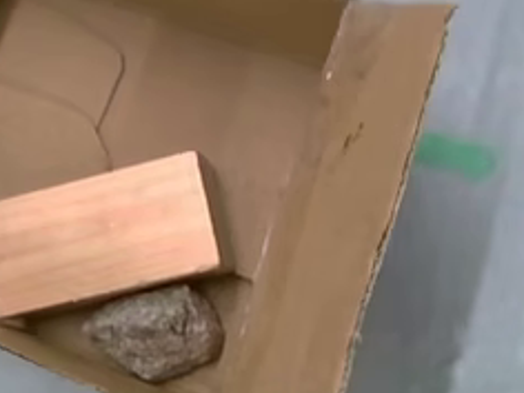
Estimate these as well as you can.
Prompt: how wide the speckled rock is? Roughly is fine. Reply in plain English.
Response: The real-world width of the speckled rock is close to 60mm.

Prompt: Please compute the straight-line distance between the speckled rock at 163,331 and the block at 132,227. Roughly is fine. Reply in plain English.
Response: The block at 132,227 lies at a distance from the speckled rock at 163,331 of about 54mm.

